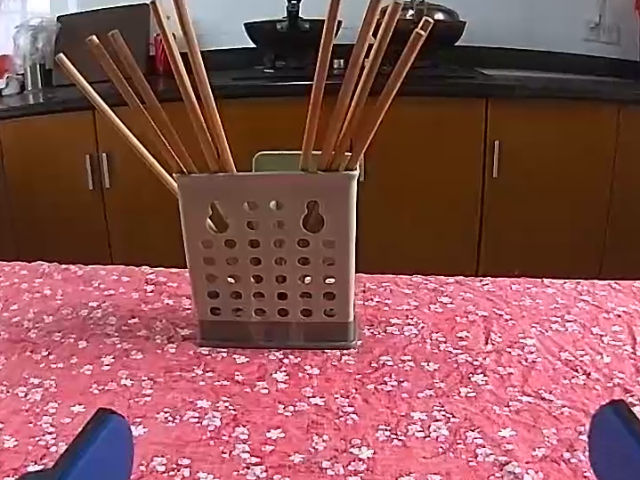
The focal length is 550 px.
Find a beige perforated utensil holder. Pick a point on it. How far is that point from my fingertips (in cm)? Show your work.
Where the fingertips would meet: pixel (366, 403), depth ≈ 12.9 cm
Beige perforated utensil holder: pixel (266, 238), depth ≈ 38.9 cm
Forward = object depth − fingertip depth = 38.9 − 12.9 = 26.0 cm
Right of the fingertips ≈ -6.9 cm
Down from the fingertips ≈ -4.6 cm
Distance = √(forward² + right² + down²) = √(26.0² + (-6.9)² + (-4.6)²) = 27.3 cm
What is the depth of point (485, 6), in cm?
185.7
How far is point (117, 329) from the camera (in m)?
0.440
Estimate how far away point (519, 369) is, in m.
0.395
